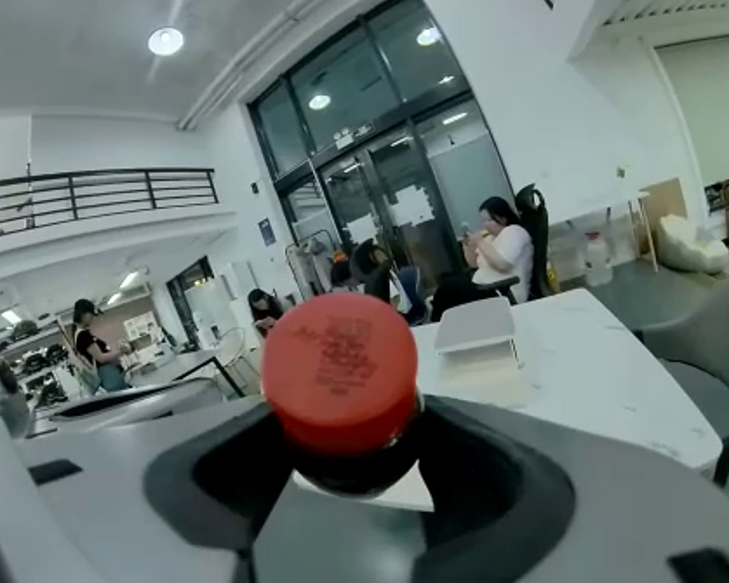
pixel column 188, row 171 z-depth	389 centimetres
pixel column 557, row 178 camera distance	236 centimetres
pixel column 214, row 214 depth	410 centimetres
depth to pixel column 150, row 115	323 centimetres
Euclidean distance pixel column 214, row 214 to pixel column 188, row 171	98 centimetres
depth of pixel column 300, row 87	353 centimetres
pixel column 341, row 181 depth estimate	370 centimetres
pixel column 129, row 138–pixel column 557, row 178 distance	618 centimetres
